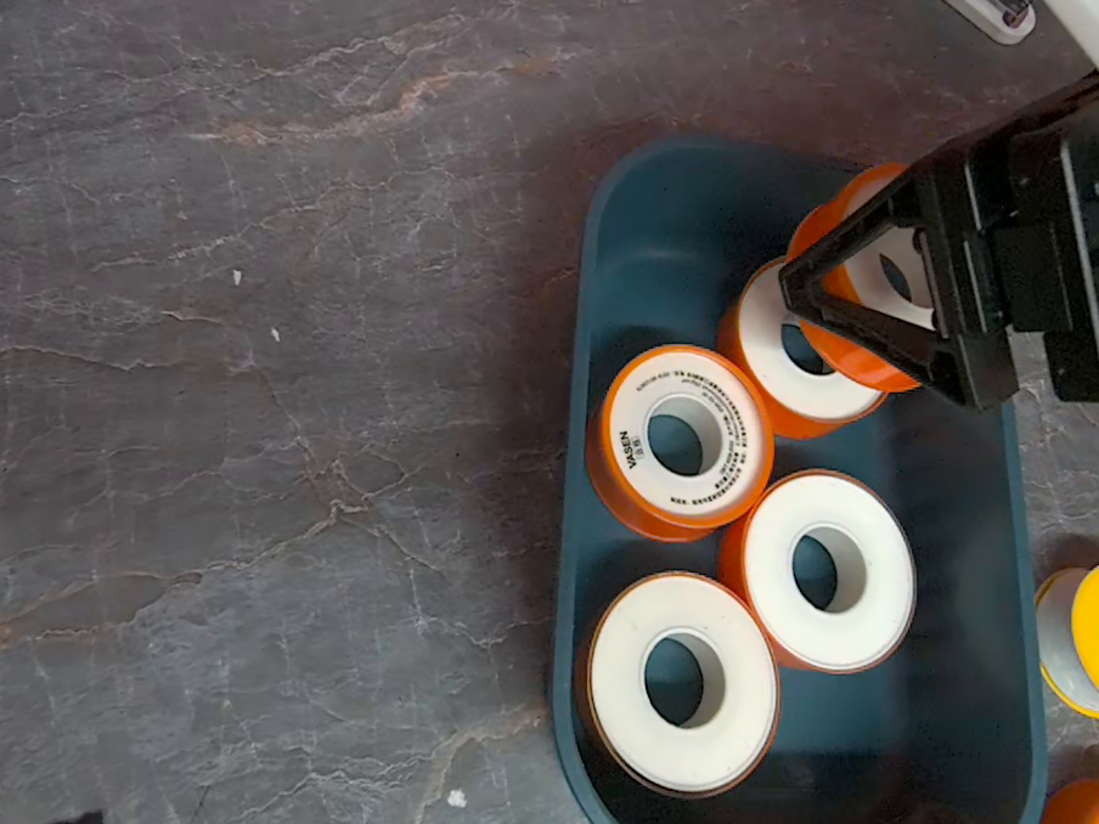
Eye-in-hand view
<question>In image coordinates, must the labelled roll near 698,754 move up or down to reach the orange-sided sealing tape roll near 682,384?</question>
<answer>Up</answer>
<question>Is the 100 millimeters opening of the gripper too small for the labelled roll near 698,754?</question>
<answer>No</answer>
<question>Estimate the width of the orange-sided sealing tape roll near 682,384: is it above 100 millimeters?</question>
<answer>No</answer>
